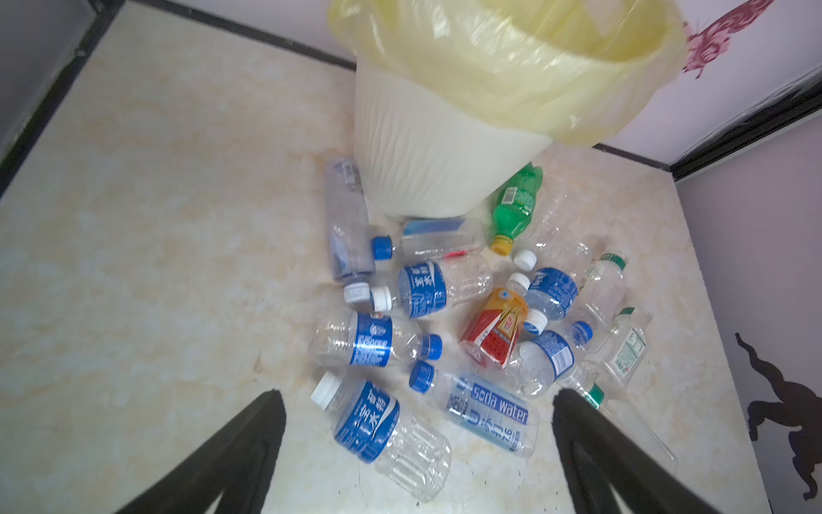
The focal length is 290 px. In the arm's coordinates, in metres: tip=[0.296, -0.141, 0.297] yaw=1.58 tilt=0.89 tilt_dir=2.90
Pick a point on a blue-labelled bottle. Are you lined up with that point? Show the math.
Blue-labelled bottle: at (375, 427)
Going straight down, the gripper lands at: (345, 382)
Gap right in the picture ≈ 0.028 m
Gap up in the picture ≈ -0.038 m
Picture right, in the arm's axes = (cos(yaw), sin(yaw)) = (cos(1.58), sin(1.58)) = (-0.009, 1.000)
Picture up, in the arm's axes = (-sin(yaw), cos(yaw)) = (-1.000, -0.009)
Move = gap right * picture right + gap up * picture up = 0.028 * (-0.009, 1.000) + (-0.038) * (-1.000, -0.009) = (0.038, 0.028) m
Target = tip + move = (0.296, -0.141) + (0.038, 0.028) = (0.334, -0.113) m
Length of the move = sqrt(0.038^2 + 0.028^2) = 0.047 m
Lined up (within 0.02 m)? 0.047 >= 0.02, so no
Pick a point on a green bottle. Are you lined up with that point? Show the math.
Green bottle: at (518, 197)
Going straight down, the gripper lands at: (345, 382)
Gap right in the picture ≈ 0.238 m
Gap up in the picture ≈ 0.244 m
Picture right, in the arm's axes = (cos(yaw), sin(yaw)) = (cos(1.58), sin(1.58)) = (-0.009, 1.000)
Picture up, in the arm's axes = (-sin(yaw), cos(yaw)) = (-1.000, -0.009)
Move = gap right * picture right + gap up * picture up = 0.238 * (-0.009, 1.000) + 0.244 * (-1.000, -0.009) = (-0.246, 0.236) m
Target = tip + move = (0.296, -0.141) + (-0.246, 0.236) = (0.050, 0.095) m
Length of the move = sqrt((-0.246)^2 + 0.236^2) = 0.341 m
Lined up (within 0.02 m)? 0.341 >= 0.02, so no
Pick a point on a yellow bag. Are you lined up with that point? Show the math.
Yellow bag: at (558, 68)
Going straight down, the gripper lands at: (345, 382)
Gap right in the picture ≈ 0.095 m
Gap up in the picture ≈ 0.174 m
Picture right, in the arm's axes = (cos(yaw), sin(yaw)) = (cos(1.58), sin(1.58)) = (-0.009, 1.000)
Picture up, in the arm's axes = (-sin(yaw), cos(yaw)) = (-1.000, -0.009)
Move = gap right * picture right + gap up * picture up = 0.095 * (-0.009, 1.000) + 0.174 * (-1.000, -0.009) = (-0.175, 0.093) m
Target = tip + move = (0.296, -0.141) + (-0.175, 0.093) = (0.121, -0.048) m
Length of the move = sqrt((-0.175)^2 + 0.093^2) = 0.198 m
Lined up (within 0.02 m)? 0.198 >= 0.02, so no
